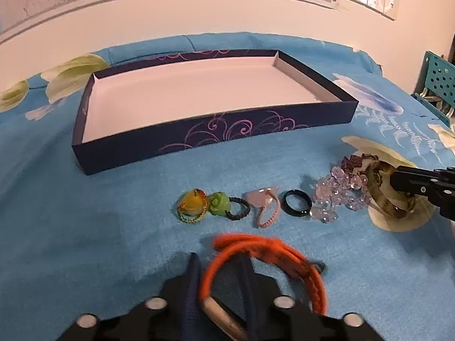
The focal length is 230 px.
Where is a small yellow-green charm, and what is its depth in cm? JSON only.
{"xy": [219, 199], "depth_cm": 15.1}
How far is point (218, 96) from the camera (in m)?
0.254
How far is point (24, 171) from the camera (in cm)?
17.2
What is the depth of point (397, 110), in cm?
29.5
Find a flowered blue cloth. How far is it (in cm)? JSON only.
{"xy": [59, 243], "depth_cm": 13.0}
